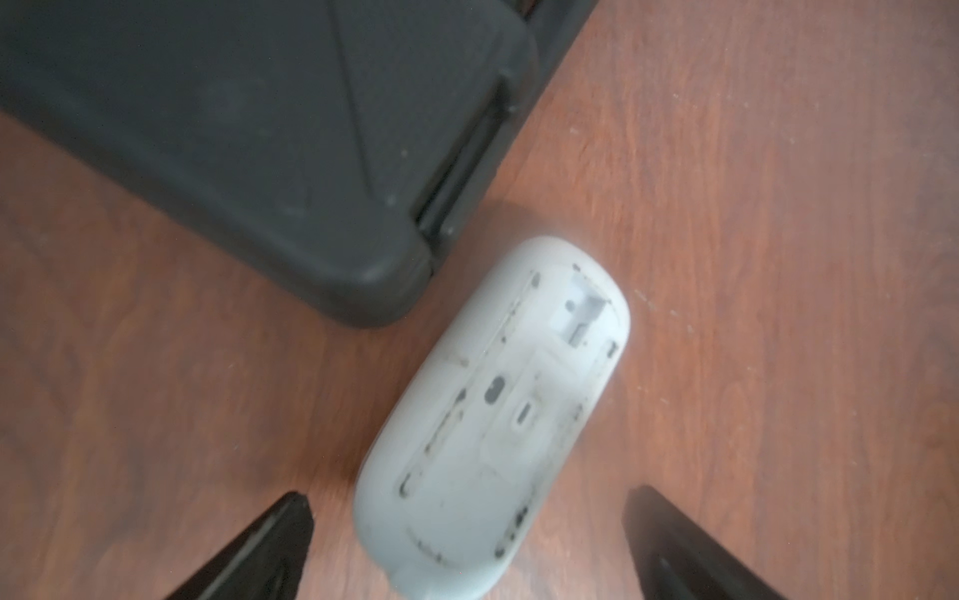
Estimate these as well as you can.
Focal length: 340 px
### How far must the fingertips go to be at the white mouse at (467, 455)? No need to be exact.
1 centimetre

